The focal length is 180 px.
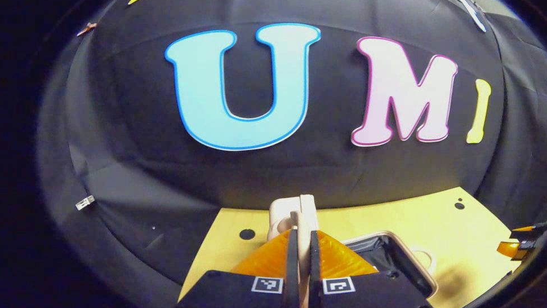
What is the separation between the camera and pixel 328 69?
1.139 feet

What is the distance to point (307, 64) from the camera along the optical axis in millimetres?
343

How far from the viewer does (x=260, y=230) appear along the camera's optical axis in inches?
23.19

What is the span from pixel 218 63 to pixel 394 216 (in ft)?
2.539

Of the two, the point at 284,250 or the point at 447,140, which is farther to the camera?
the point at 447,140

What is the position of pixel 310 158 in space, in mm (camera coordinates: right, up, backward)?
(98, -13, -471)

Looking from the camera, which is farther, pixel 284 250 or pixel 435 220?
pixel 435 220

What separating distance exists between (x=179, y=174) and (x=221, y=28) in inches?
18.97

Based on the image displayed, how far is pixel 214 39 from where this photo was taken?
316 millimetres

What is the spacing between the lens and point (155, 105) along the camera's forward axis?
401 millimetres

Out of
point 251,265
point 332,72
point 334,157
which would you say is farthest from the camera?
point 334,157

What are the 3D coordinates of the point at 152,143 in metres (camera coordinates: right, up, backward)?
(-0.380, 0.032, -0.471)

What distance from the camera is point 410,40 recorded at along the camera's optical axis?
0.934 ft

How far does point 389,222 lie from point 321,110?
507mm

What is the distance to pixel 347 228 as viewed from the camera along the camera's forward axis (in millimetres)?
523

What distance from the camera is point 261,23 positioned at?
0.987 feet

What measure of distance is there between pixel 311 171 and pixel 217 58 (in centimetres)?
41.2

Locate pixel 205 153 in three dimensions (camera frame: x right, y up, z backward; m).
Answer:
(-0.191, 0.000, -0.477)

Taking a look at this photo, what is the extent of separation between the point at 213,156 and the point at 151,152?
23.1 cm

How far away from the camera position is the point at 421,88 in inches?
13.32

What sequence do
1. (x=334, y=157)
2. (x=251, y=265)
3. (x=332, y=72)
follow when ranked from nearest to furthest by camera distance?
(x=251, y=265) → (x=332, y=72) → (x=334, y=157)

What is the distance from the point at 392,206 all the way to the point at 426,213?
15.7 centimetres
